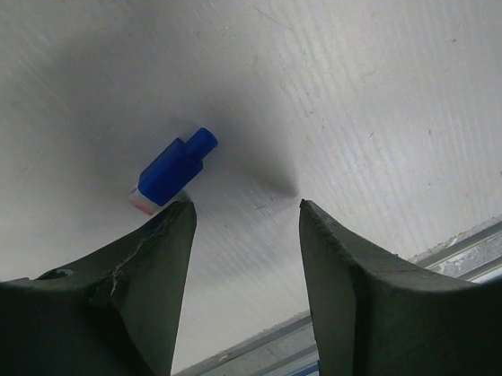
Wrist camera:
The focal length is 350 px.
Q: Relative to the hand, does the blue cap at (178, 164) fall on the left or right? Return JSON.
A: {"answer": "left"}
